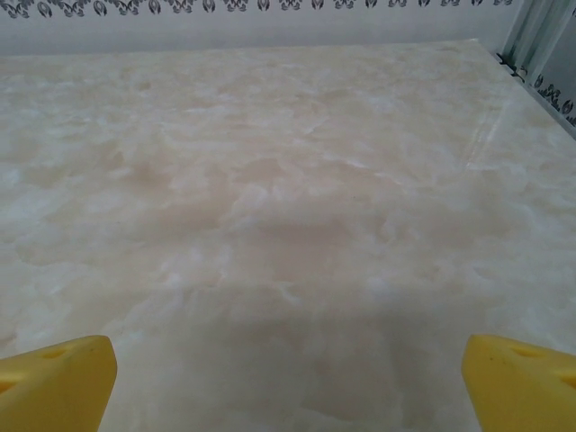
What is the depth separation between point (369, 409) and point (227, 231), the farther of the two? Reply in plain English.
Relative to point (369, 409), point (227, 231) is further back by 69 mm.

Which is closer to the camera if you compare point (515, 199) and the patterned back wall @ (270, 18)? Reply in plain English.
Comparing how far point (515, 199) and the patterned back wall @ (270, 18) are from the camera, the nearer is point (515, 199).

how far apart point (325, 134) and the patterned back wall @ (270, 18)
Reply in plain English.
Straight-line distance, point (325, 134) to the patterned back wall @ (270, 18): 199 mm.

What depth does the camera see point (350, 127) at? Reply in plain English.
The camera sees point (350, 127) at a depth of 299 mm.

